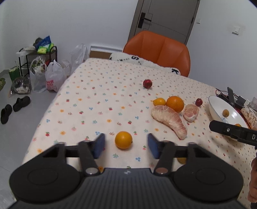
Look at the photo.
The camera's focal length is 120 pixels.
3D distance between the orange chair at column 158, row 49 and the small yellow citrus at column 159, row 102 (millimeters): 676
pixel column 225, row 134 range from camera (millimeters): 134
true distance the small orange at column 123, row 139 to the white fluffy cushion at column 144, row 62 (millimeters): 674
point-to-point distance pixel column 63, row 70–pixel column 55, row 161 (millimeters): 1472
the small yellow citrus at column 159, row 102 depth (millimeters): 263
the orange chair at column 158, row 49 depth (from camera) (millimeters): 779
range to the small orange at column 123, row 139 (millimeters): 157
